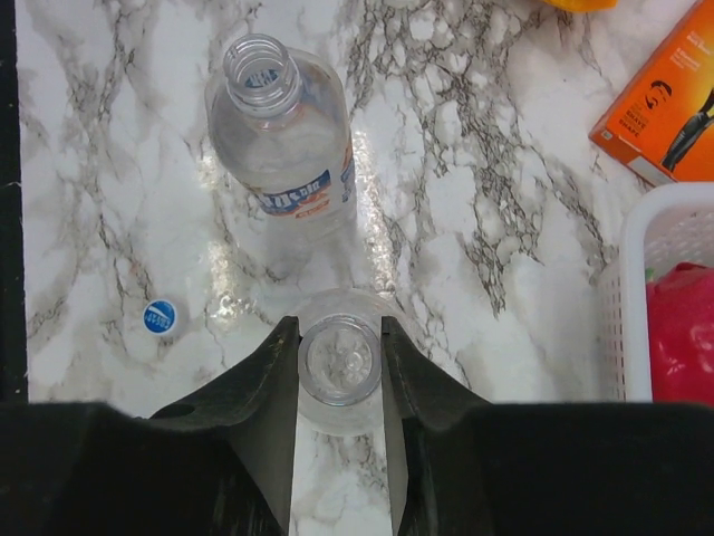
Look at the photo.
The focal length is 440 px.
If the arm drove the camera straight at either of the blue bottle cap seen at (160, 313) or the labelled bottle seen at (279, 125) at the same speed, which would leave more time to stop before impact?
the blue bottle cap

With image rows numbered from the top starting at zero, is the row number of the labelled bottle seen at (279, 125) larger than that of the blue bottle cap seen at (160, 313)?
no

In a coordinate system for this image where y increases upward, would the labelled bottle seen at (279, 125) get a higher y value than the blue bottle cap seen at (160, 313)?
yes

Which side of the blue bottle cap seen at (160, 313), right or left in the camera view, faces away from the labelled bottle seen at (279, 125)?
left

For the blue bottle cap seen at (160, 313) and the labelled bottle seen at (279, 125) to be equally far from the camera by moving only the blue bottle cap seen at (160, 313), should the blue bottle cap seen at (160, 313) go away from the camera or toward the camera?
toward the camera

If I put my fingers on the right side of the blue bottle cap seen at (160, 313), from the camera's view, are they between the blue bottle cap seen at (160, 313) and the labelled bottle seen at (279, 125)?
yes

